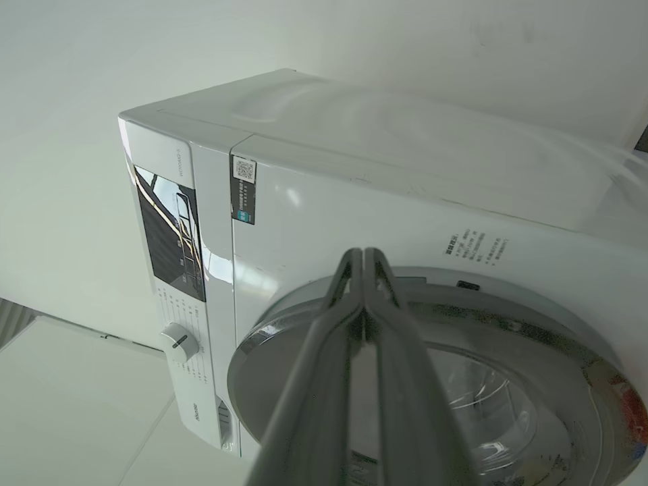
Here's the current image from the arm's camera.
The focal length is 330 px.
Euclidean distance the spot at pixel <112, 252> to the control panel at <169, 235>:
41.6 in.
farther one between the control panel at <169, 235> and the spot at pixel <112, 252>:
The spot at pixel <112, 252>.
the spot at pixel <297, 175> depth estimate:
11.4 in.
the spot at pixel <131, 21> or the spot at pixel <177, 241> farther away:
The spot at pixel <131, 21>.
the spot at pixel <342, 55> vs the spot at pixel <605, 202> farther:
The spot at pixel <342, 55>.
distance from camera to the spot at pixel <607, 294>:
10.7 in.
